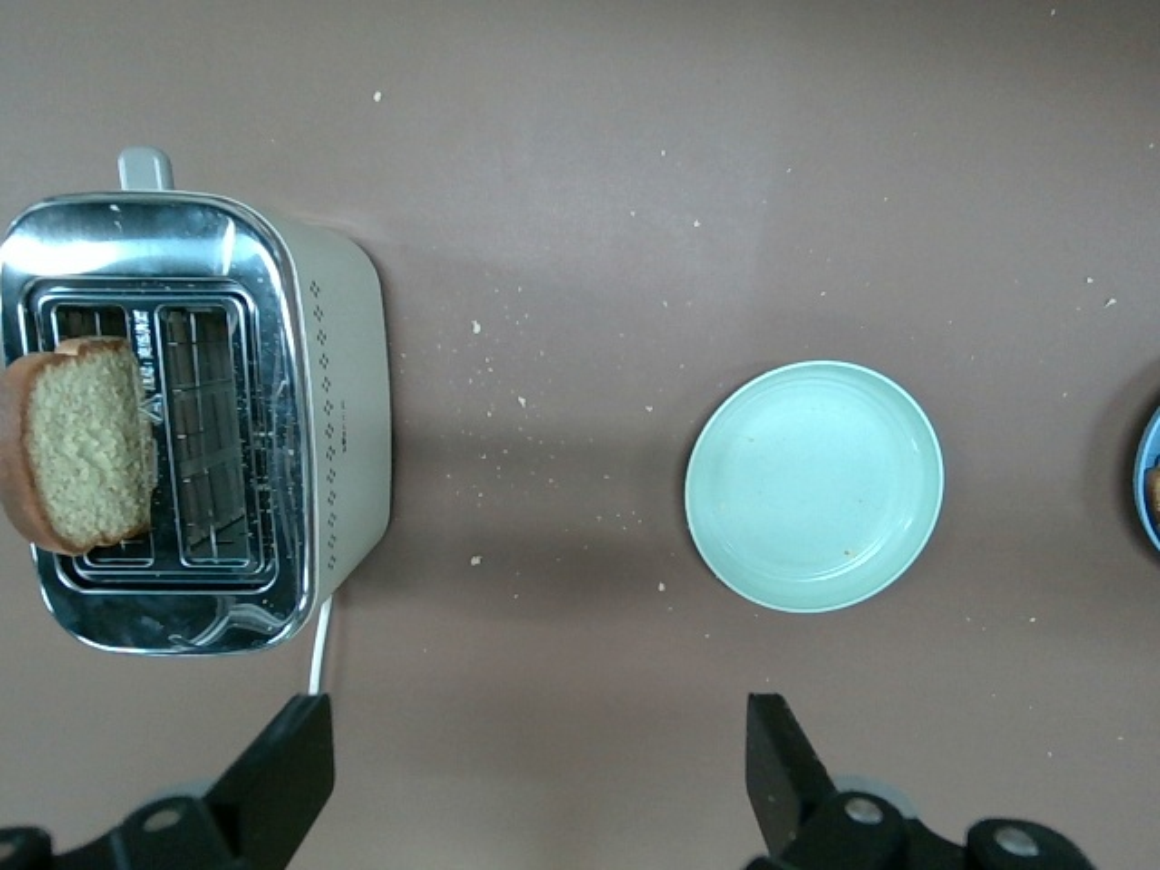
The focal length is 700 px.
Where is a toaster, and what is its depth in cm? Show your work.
Position in the image: (247, 309)
Opposite edges: (186, 193), (210, 653)
Size in the image = sqrt((210 - 186)**2 + (653 - 193)**2) = 461 px
Actual size ~ 24.2 cm
Depth = focal length * actual size / size in the image = 700 * 24.2 / 461 = 36.7 cm
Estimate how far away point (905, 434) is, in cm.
53.7
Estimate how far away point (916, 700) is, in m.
0.590
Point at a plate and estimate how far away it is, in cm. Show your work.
Position in the image: (816, 466)
Opposite edges: (686, 486), (943, 486)
Size in the image = 943 - 686 = 257 px
Actual size ~ 19.8 cm
Depth = focal length * actual size / size in the image = 700 * 19.8 / 257 = 53.9 cm
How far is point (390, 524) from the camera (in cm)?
56.0
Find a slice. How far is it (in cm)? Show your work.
Position in the image: (75, 430)
Opposite edges: (77, 339), (77, 553)
Size in the image = 553 - 339 = 214 px
Actual size ~ 10.6 cm
Depth = focal length * actual size / size in the image = 700 * 10.6 / 214 = 34.7 cm
